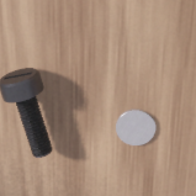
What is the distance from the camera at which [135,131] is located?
232 millimetres

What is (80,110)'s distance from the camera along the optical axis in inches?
9.12

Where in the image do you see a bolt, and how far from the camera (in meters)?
[25,95], 0.210 meters

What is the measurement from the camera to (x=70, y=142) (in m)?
0.240

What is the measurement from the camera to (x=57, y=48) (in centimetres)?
21.9

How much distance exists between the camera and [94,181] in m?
0.249

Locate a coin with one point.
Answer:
[136,127]
